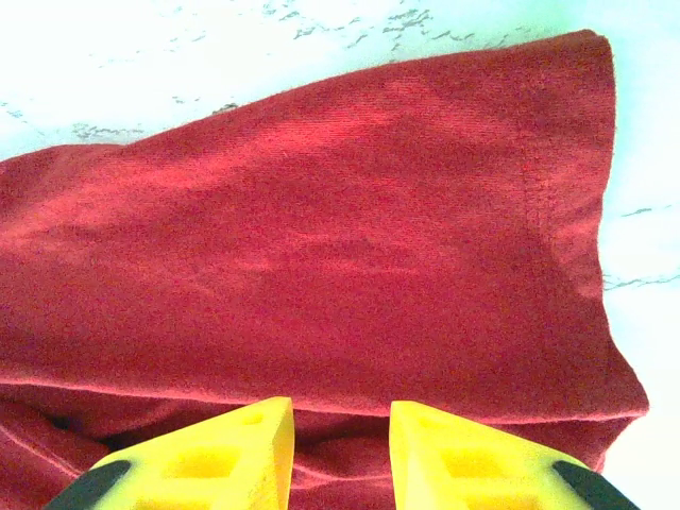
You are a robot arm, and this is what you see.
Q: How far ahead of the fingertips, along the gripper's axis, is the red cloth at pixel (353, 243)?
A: 0.064 metres
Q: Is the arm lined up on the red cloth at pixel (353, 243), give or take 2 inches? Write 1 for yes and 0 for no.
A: 1
